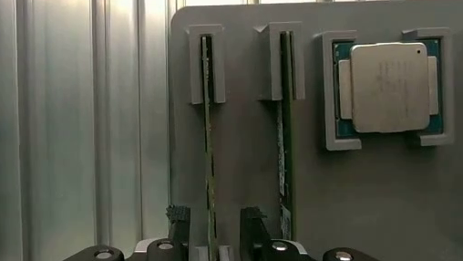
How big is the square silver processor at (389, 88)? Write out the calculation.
Physical size ≈ 4.3 cm
Endpoints: (388, 43), (391, 131)
Apparent size = sqrt((391 - 388)^2 + (131 - 43)^2) = 88 px
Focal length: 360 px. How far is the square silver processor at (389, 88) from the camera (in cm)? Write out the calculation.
Distance from the camera = focal length * physical size / apparent size = 360 * 4.3 / 88 = 17.6 cm
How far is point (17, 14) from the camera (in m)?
0.188
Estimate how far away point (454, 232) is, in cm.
18.9
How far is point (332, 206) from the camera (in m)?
0.186
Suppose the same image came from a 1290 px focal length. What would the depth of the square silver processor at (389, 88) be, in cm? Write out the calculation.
Distance from the camera = focal length * physical size / apparent size = 1290 * 4.3 / 88 = 63.0 cm
